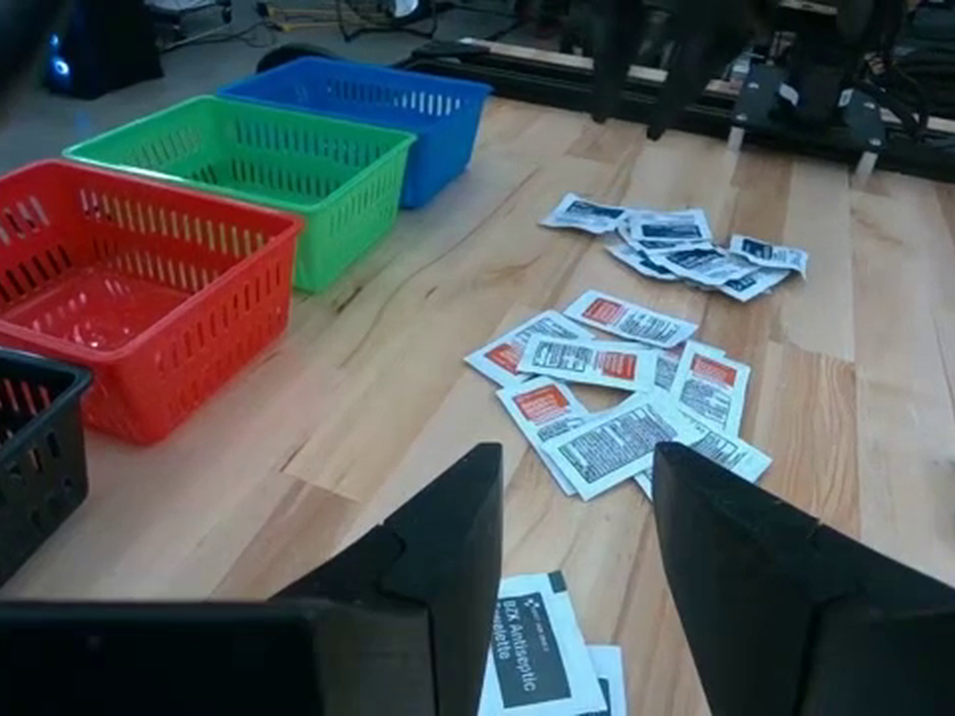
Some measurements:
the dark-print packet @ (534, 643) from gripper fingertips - 11.1 centimetres
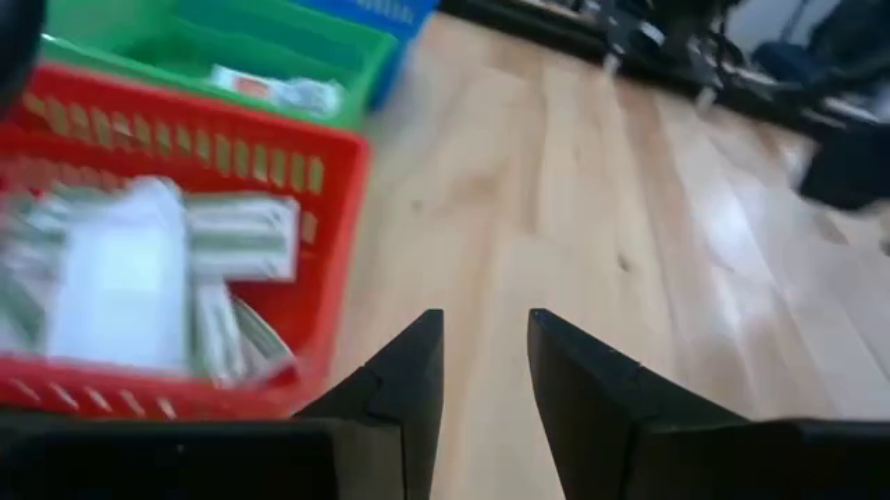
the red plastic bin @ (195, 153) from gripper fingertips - 13.3 centimetres
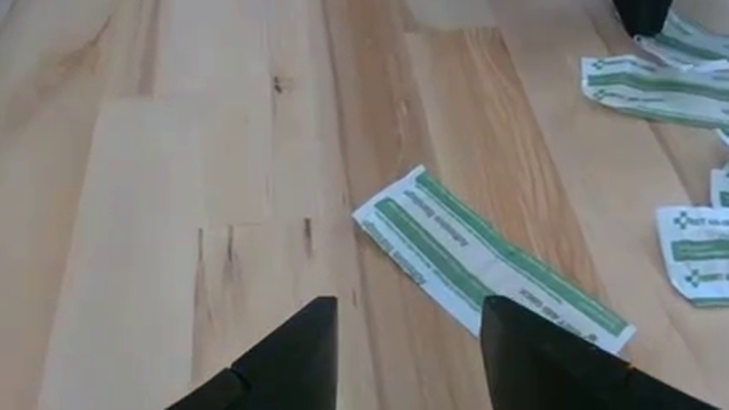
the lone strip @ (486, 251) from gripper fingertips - 8.5 centimetres
